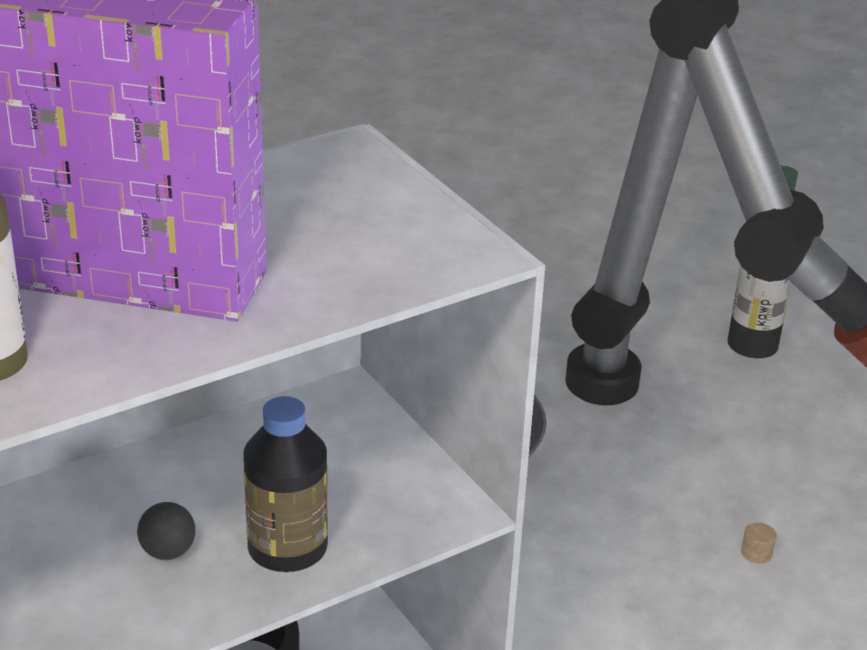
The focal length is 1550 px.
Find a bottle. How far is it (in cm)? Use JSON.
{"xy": [285, 489], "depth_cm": 110.5}
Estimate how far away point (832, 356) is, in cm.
182.2
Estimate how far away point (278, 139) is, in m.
2.219
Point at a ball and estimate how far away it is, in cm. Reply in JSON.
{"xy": [166, 531], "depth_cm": 113.1}
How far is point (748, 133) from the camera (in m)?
1.443
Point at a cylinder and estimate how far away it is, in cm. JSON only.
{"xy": [759, 543], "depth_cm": 151.0}
